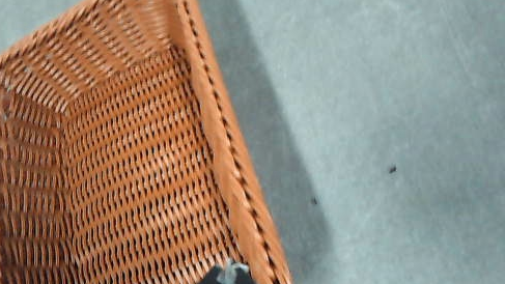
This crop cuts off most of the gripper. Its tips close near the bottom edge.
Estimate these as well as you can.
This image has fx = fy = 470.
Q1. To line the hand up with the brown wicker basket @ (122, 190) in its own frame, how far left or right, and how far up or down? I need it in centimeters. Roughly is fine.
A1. You'd move 8 cm left and 6 cm down.

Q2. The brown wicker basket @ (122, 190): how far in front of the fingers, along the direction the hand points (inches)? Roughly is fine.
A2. 8 in along the approach axis.

